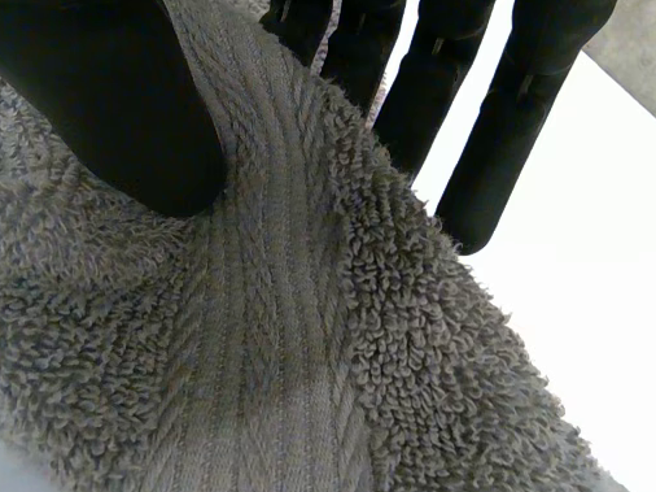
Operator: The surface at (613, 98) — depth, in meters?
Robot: It's about 0.535 m away.
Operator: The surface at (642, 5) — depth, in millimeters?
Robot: About 567 mm from the camera.
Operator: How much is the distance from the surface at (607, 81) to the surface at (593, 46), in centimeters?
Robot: I get 6.1 cm.
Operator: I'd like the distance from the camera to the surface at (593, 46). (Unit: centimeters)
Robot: It's roughly 60.7 cm from the lens.
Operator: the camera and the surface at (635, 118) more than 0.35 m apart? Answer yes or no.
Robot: Yes.
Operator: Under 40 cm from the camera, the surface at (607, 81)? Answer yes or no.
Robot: No.
